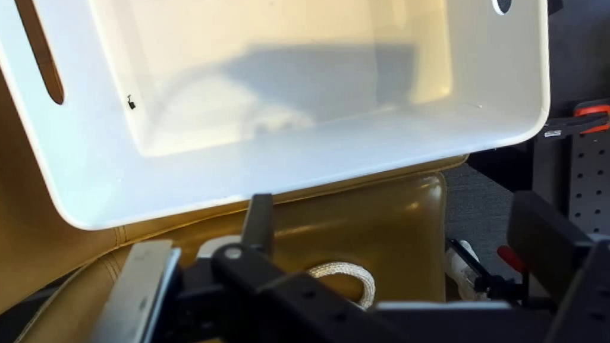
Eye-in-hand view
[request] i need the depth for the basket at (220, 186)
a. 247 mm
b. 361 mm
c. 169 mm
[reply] b
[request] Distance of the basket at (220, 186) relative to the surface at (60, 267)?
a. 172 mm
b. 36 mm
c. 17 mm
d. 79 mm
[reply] a
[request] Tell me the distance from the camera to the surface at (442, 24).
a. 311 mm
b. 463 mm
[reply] b
